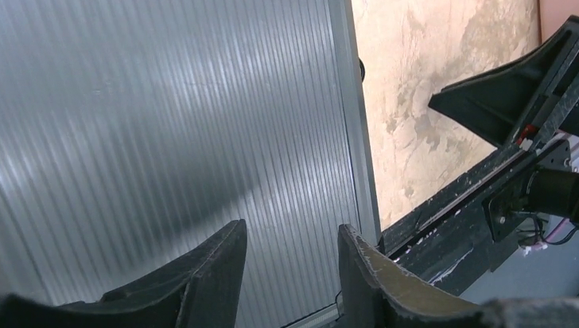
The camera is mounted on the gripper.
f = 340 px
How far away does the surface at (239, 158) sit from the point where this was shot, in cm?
~18.8 centimetres.

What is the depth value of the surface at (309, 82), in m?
~0.200 metres.

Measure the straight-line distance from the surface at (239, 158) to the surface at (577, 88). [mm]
~244 millimetres.

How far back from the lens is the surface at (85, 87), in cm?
~15.4 centimetres.

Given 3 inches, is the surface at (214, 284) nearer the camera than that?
No.

